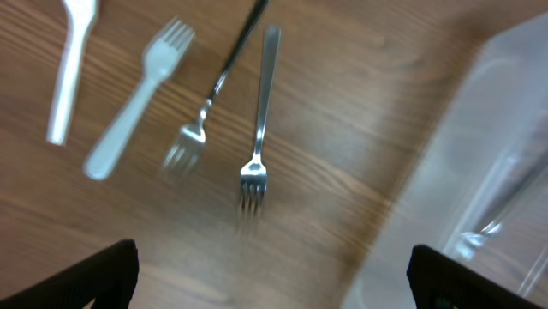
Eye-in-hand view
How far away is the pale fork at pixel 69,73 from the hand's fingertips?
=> 10.0 in
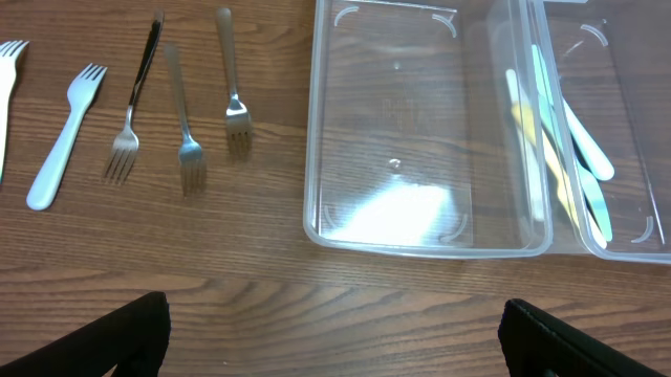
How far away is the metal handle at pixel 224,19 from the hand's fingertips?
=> 15.3 in
